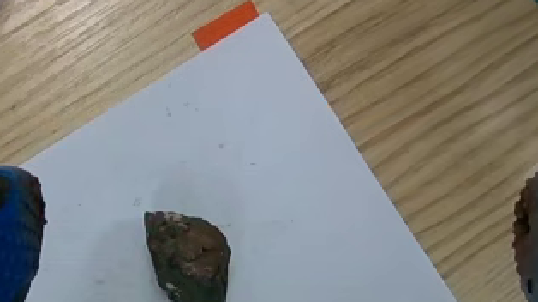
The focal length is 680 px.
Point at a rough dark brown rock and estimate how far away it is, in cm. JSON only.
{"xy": [189, 249], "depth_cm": 16.0}
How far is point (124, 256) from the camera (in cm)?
17.7
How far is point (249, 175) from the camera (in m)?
0.18
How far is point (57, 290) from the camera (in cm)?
17.4
